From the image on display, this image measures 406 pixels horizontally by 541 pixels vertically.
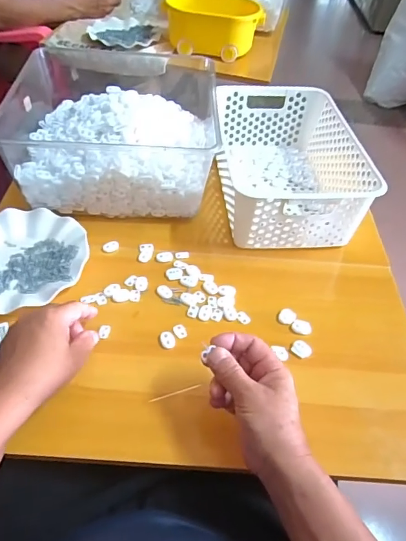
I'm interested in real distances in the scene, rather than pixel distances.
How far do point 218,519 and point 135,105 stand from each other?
56.7cm

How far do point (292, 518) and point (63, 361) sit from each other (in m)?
0.250

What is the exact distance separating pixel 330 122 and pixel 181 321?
43.1cm

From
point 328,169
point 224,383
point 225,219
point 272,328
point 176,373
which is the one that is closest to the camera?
point 224,383

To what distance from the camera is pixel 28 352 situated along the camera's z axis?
399mm

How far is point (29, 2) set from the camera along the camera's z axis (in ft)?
3.749

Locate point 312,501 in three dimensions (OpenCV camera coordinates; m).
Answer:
(0.089, 0.188, 0.341)

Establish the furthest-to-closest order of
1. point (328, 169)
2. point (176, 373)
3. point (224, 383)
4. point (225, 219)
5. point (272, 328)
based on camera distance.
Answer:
point (328, 169) → point (225, 219) → point (272, 328) → point (176, 373) → point (224, 383)

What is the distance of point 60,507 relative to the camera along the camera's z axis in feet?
1.390

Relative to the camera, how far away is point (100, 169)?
0.583 m

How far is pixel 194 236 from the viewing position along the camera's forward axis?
64.5 centimetres

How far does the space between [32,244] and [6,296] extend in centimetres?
10.2

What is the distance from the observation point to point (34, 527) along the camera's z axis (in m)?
0.409

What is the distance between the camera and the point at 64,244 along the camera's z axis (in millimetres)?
595

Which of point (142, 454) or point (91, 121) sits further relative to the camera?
point (91, 121)

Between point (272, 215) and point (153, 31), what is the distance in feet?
2.718

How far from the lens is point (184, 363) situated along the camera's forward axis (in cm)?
49.1

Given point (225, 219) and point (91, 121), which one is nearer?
point (91, 121)

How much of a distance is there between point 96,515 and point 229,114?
0.650 m

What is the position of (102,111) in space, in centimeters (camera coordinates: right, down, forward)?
(-14.6, -23.2, 61.8)

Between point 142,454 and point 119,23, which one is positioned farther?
point 119,23

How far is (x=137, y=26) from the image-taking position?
3.779 feet

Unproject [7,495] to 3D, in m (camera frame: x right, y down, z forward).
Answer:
(-0.194, 0.223, 0.410)
